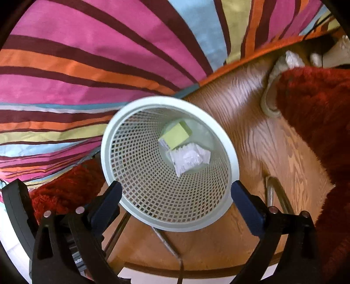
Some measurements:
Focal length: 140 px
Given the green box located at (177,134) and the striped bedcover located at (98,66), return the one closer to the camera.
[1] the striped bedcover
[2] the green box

1

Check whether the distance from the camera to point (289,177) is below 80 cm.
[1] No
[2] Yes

2

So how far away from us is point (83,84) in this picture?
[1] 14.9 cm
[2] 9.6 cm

2

